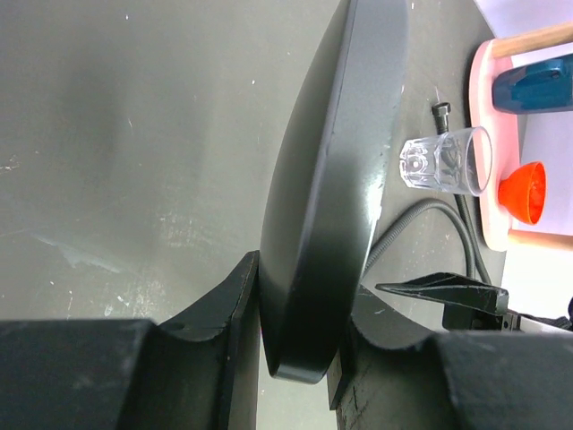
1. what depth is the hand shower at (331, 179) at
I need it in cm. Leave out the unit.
7.4
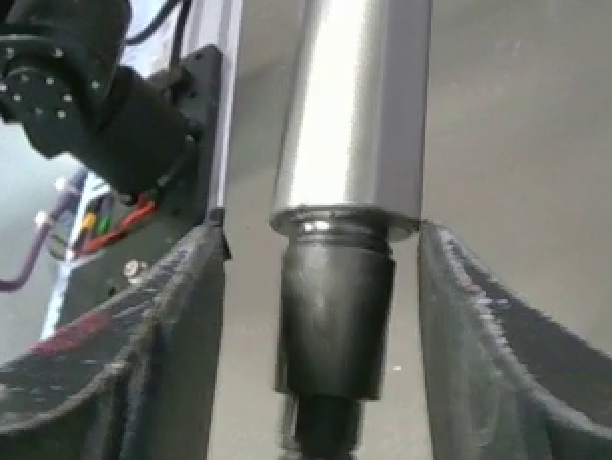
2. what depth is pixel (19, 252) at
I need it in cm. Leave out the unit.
55.9
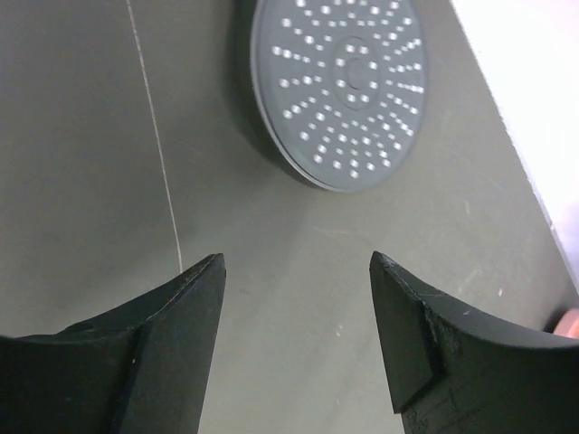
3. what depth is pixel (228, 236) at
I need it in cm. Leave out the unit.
17.7
